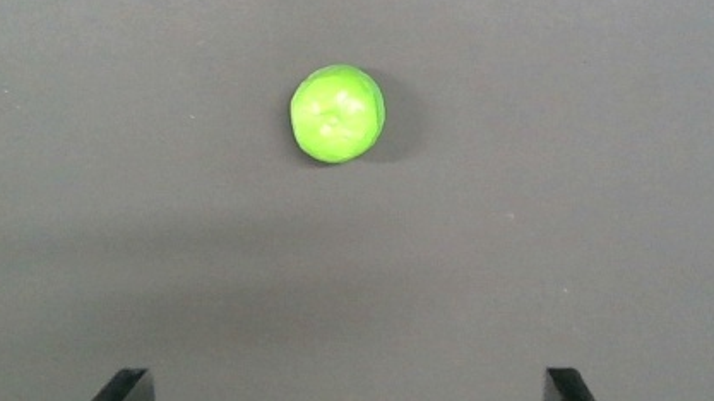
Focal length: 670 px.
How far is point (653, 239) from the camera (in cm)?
58.7
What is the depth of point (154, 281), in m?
0.603
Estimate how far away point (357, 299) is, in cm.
60.3
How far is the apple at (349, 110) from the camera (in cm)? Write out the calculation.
True size ~ 7.5 cm
Endpoints: (291, 125), (384, 102)
Size in pixels = sqrt((384 - 291)**2 + (125 - 102)**2) = 96 px
Depth = focal length * true size / size in pixels = 670 * 7.5 / 96 = 52.3 cm
